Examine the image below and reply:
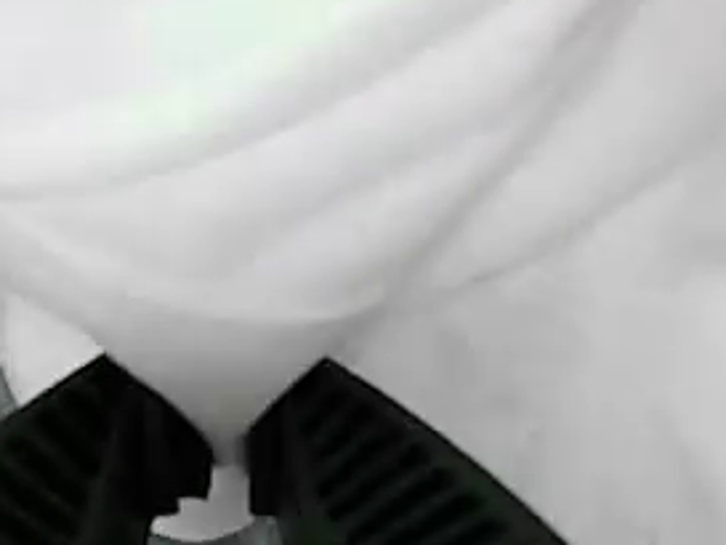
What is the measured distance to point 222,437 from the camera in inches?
5.09

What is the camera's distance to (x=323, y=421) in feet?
0.39

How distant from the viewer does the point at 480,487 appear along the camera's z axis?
0.10 meters

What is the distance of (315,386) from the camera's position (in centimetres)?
12.2

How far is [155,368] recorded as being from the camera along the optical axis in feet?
0.39
